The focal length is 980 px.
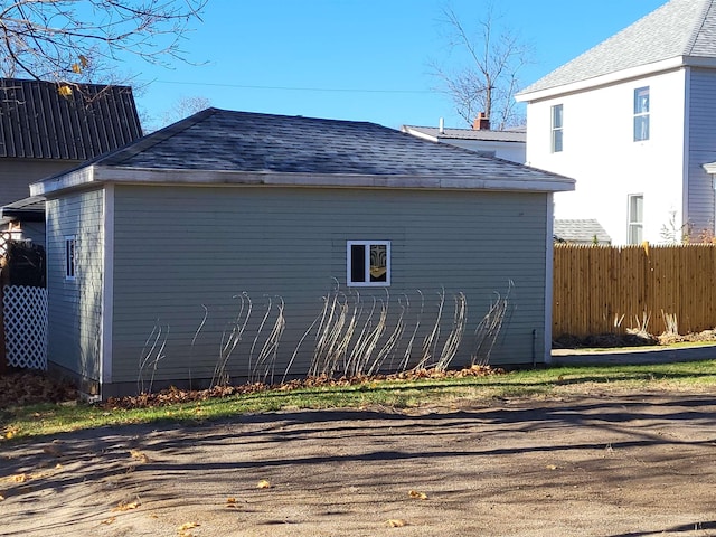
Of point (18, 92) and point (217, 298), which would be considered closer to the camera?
point (217, 298)

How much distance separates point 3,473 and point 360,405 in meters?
4.21

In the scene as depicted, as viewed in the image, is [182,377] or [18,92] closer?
[182,377]

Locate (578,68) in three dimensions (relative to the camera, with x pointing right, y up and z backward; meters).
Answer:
(6.31, 5.71, -27.89)

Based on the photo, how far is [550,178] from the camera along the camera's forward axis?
50.3 feet

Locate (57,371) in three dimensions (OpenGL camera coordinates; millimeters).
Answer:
(-4761, -1640, -15469)

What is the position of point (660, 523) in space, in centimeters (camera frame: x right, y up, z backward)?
(211, -177, -680)

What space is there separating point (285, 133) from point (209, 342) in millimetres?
4139

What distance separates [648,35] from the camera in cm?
2680

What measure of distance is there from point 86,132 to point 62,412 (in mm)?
17155

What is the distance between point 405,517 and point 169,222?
294 inches

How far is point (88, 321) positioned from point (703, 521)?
9.39m

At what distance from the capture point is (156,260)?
44.0ft

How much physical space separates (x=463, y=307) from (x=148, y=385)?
4.95 meters

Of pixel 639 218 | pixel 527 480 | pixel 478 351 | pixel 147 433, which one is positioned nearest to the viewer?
pixel 527 480

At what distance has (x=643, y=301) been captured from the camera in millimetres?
20266

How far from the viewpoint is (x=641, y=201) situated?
999 inches

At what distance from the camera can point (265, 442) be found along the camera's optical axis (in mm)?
9664

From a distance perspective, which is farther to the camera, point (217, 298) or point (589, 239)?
point (589, 239)

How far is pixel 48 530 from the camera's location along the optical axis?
7152mm

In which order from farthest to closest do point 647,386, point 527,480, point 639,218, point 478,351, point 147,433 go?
point 639,218 → point 478,351 → point 647,386 → point 147,433 → point 527,480

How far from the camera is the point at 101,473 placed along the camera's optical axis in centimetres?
865

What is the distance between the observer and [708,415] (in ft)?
35.7
